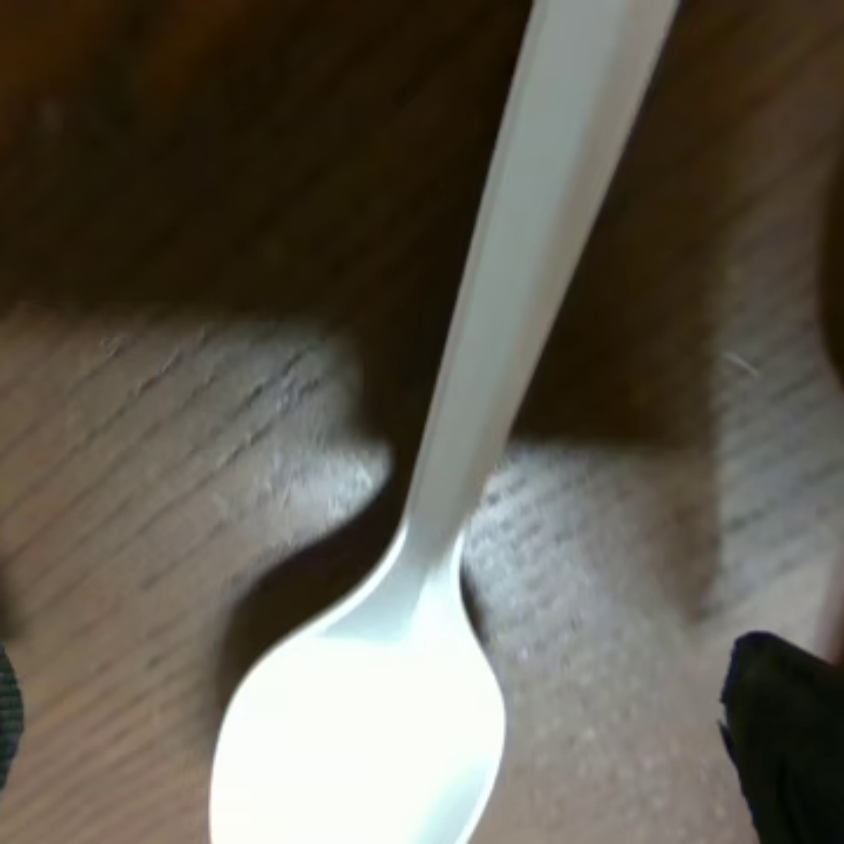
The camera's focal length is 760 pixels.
How far left/right, up/down and in/out from the fingertips is the white spoon at pixel x=359, y=742 in mm? A rough figure will do. Return JSON. Use signs: + is left and down and forward. -> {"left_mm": -1, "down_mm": 15, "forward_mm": 7}
